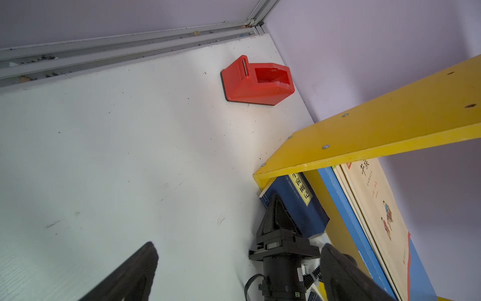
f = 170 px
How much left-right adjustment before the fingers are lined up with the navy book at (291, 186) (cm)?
The lateral shift required before the jaws line up with the navy book at (291, 186) is 11.4 centimeters to the right.

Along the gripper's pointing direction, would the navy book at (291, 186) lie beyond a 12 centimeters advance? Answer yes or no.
yes

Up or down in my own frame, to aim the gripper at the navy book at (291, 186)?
In the gripper frame, the vertical direction toward the navy book at (291, 186) is down.

